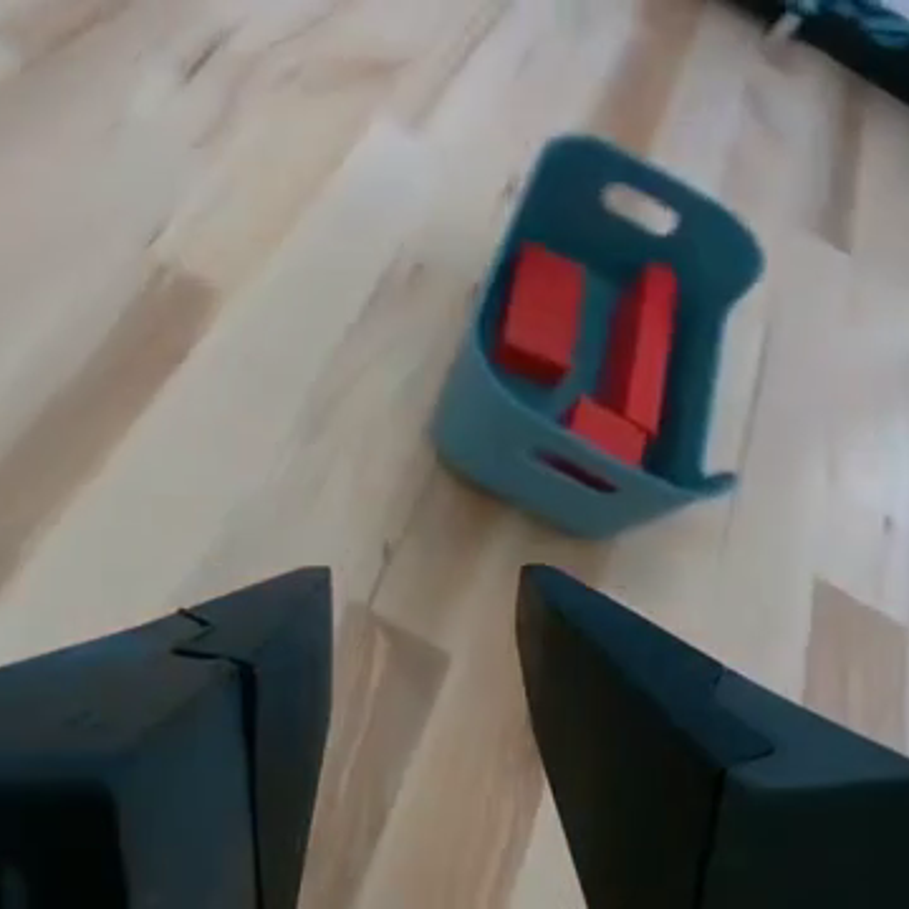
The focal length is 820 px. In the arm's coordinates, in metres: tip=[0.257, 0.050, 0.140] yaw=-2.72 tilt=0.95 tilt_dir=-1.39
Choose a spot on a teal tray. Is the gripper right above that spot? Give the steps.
Teal tray: at (508, 433)
Where the gripper would land: (221, 799)
Gap right in the picture ≈ 0.076 m
Gap up in the picture ≈ 0.108 m
Picture right, in the arm's axes = (cos(yaw), sin(yaw)) = (cos(-2.72), sin(-2.72)) = (-0.912, -0.409)
Picture up, in the arm's axes = (-sin(yaw), cos(yaw)) = (0.409, -0.912)
Move = gap right × picture right + gap up × picture up = 0.076 × (-0.912, -0.409) + 0.108 × (0.409, -0.912) = (-0.025, -0.130) m
New position = tip + move = (0.257, 0.050) + (-0.025, -0.130) = (0.232, -0.080) m
Length of the move = √((-0.025)² + (-0.130)²) = 0.132 m
Lined up (within 0.02 m)? 0.132 ≥ 0.02, so no
